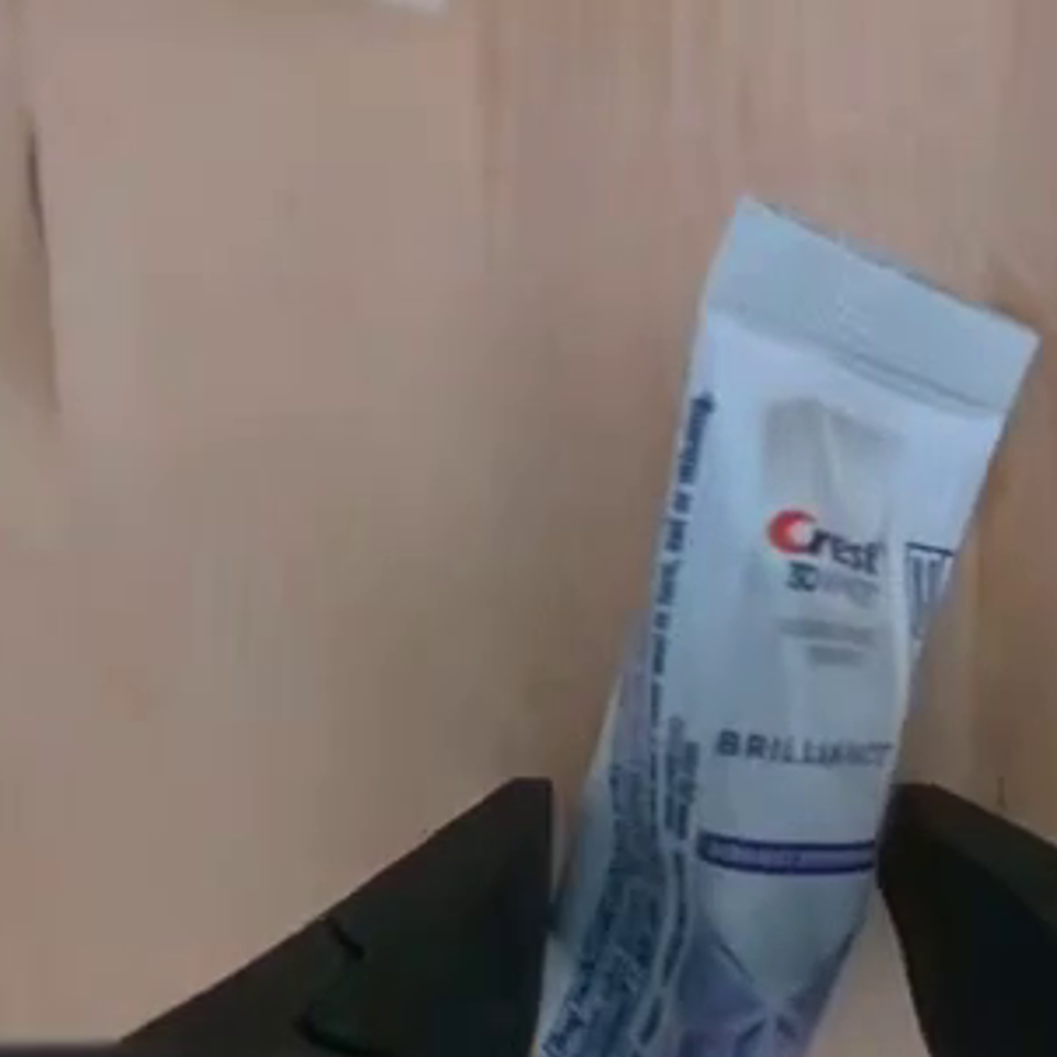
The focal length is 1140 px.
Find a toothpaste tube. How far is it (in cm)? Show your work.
Position in the image: (855, 376)
Endpoints: (618, 688), (890, 770)
Size in the image = √((890 − 618)² + (770 − 688)²) = 284 px
Actual size ≈ 2.1 cm
Depth = focal length × actual size / size in the image = 1140 × 2.1 / 284 = 8.4 cm
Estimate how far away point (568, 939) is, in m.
0.090
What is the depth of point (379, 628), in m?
0.109
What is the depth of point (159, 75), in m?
0.104
